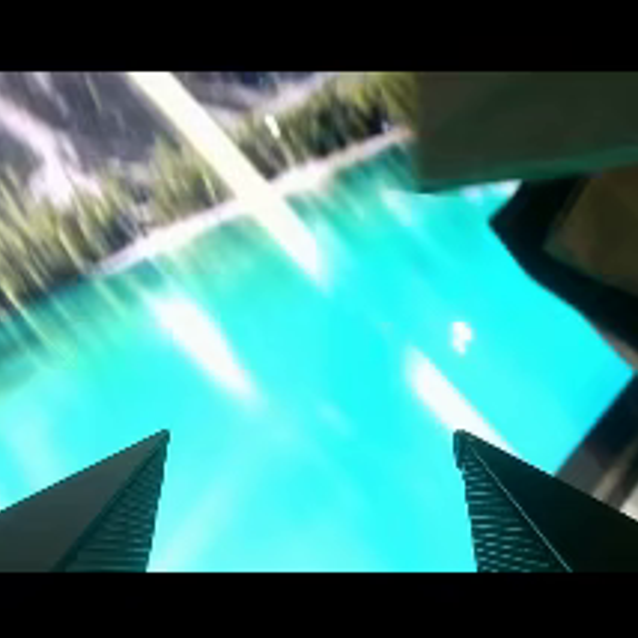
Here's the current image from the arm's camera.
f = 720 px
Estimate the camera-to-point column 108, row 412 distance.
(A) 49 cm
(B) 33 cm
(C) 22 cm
A

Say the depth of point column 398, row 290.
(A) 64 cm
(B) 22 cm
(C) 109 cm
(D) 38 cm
A

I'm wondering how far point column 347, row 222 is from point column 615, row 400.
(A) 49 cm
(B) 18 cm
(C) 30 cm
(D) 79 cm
C

